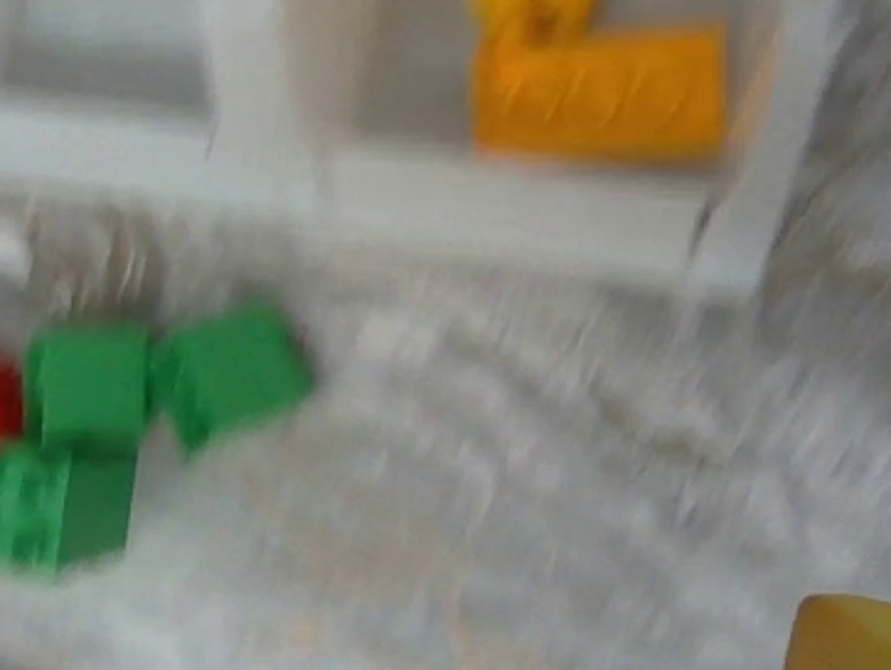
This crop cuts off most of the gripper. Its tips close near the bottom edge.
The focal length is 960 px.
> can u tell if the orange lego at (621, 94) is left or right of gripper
right
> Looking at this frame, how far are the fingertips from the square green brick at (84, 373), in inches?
7.7 in
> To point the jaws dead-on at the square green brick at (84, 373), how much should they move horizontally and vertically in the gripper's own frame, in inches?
left: 3.2 in and down: 2.6 in
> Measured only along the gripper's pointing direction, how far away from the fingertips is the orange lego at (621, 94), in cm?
17.8 cm
